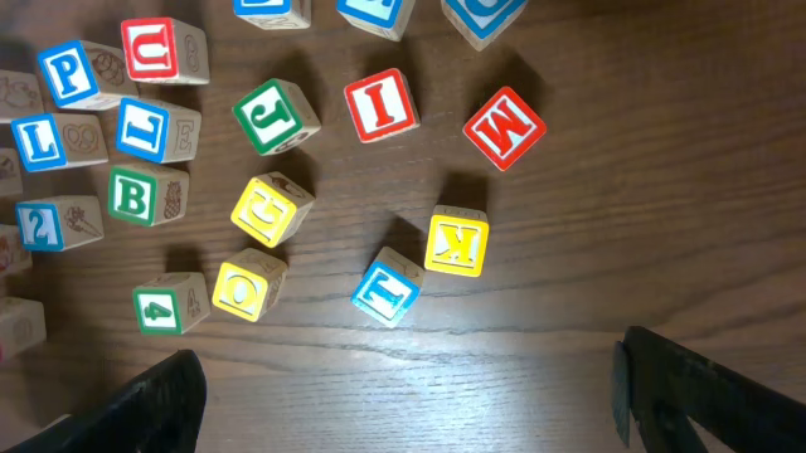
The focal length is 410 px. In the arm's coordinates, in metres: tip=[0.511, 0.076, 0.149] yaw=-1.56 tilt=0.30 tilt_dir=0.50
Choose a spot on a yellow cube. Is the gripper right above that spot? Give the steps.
Yellow cube: at (460, 227)
Spot straight below the gripper: (433, 251)
Offset right in the picture: about 0.013 m
Offset up in the picture: about 0.014 m
Picture right, in the arm's axes = (cos(yaw), sin(yaw)) = (cos(-1.56), sin(-1.56)) = (0.011, -1.000)
Picture up, in the arm's axes = (-sin(yaw), cos(yaw)) = (1.000, 0.011)
Move = offset right * picture right + offset up * picture up = 0.013 * (0.011, -1.000) + 0.014 * (1.000, 0.011) = (0.014, -0.013) m
New position = tip + move = (0.511, 0.076) + (0.014, -0.013) = (0.525, 0.063) m
Distance to move = sqrt(0.014^2 + (-0.013)^2) = 0.019 m
Lined up (within 0.02 m)? 0.019 < 0.02, so yes
